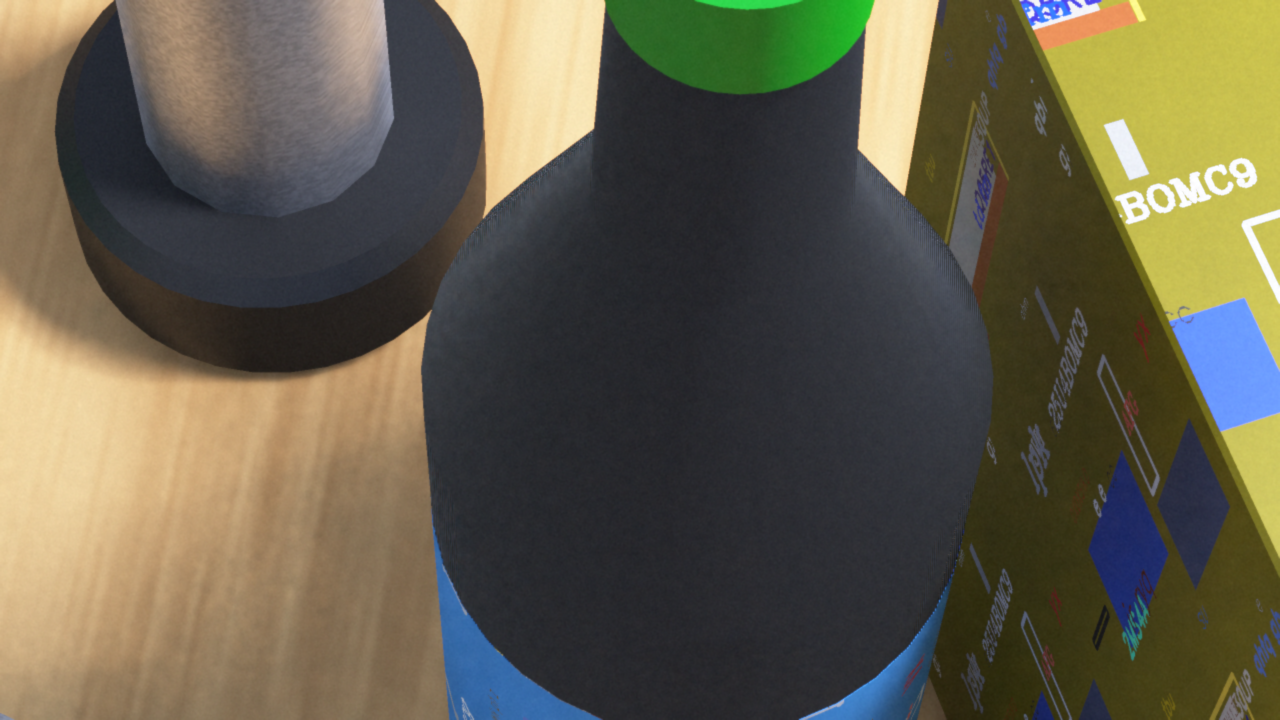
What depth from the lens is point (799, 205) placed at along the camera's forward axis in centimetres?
40.4

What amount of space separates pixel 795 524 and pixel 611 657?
0.037 metres

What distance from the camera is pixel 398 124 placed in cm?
66.2

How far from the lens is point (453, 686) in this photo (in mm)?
540

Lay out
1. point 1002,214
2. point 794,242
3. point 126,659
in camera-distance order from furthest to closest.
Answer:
point 126,659
point 1002,214
point 794,242

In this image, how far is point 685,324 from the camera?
16.62 inches

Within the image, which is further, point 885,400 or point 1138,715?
point 1138,715

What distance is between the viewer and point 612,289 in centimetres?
42.5

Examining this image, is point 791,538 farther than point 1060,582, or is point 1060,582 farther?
point 1060,582

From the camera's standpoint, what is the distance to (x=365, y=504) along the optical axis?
2.185 ft

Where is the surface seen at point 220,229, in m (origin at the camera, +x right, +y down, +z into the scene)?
(-0.077, -0.024, 0.651)

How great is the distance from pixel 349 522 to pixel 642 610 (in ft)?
0.714

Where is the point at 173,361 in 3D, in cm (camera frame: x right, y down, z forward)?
(-8.9, 0.0, 67.8)

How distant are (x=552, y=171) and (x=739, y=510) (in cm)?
4.9

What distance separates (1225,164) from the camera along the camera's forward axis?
0.467 metres

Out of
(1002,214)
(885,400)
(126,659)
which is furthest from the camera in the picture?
(126,659)

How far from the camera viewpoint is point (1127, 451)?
489 millimetres

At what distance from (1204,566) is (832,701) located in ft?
0.181

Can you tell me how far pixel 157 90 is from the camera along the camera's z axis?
0.624 meters

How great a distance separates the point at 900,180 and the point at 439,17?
0.097 meters

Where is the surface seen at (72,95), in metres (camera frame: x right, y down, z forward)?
(-0.106, -0.049, 0.664)

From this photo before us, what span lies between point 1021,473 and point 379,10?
0.152 meters

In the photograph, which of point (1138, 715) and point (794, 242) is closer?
point (794, 242)
